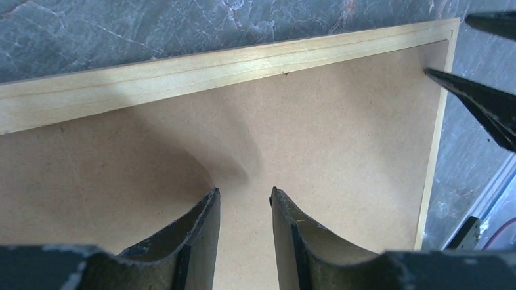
(1) Does the end effector need a leftward or rightward shift to align with the wooden strip at pixel [30, 104]?
Solution: Left.
